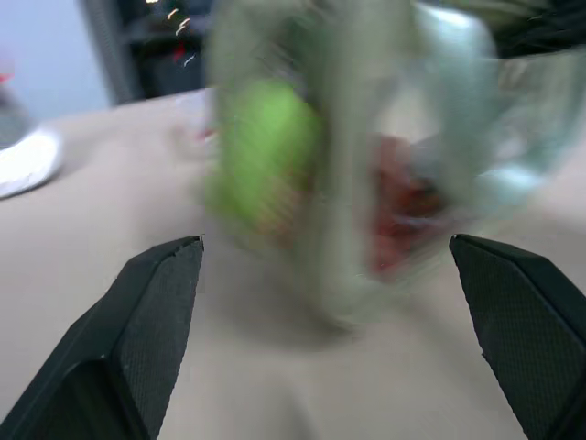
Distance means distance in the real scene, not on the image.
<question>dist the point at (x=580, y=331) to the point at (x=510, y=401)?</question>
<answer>About 28 millimetres.</answer>
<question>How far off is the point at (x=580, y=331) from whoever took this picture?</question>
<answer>About 58 millimetres.</answer>
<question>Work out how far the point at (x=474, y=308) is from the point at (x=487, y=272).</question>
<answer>About 12 millimetres.</answer>
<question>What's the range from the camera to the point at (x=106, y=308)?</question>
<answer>About 63 millimetres.</answer>
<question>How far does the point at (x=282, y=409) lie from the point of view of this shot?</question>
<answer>About 157 millimetres.</answer>
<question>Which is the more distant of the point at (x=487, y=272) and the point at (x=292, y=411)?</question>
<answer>The point at (x=292, y=411).</answer>
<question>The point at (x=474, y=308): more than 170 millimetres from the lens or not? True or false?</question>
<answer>False.</answer>
